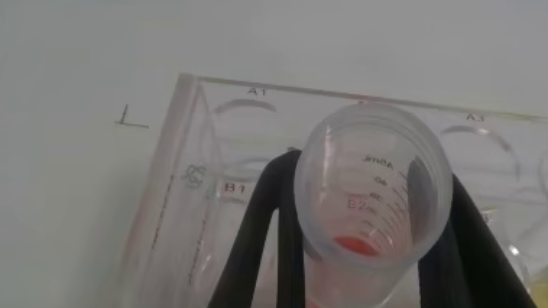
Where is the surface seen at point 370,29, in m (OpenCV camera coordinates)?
(0.058, -0.073, 0.279)

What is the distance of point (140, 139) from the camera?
0.26 metres

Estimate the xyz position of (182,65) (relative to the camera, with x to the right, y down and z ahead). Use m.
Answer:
(-0.051, -0.050, 0.281)

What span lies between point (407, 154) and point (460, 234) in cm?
2.2

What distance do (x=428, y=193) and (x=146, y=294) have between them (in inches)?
5.75

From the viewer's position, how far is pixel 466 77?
0.26 metres

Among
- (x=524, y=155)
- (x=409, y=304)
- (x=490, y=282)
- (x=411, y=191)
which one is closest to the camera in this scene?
(x=490, y=282)

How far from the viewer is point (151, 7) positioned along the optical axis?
30.4 cm

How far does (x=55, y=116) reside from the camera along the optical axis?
26.9 cm

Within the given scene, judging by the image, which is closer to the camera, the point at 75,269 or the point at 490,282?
the point at 490,282

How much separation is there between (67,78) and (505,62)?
0.819ft

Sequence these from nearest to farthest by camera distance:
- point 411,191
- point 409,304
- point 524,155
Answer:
point 411,191 < point 409,304 < point 524,155

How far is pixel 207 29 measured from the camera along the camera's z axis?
0.29 metres

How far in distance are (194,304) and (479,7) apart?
0.779ft

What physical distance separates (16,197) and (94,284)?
0.07m

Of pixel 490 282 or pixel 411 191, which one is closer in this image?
pixel 490 282

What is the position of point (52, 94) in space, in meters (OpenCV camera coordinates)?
(-0.122, -0.032, 0.276)

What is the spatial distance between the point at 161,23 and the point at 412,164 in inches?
9.08

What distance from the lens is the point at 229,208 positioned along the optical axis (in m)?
0.22

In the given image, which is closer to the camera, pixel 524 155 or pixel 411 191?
pixel 411 191

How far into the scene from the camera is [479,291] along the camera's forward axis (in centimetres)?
8.0

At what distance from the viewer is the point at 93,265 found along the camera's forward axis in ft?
0.73

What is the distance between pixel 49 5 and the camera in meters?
0.31
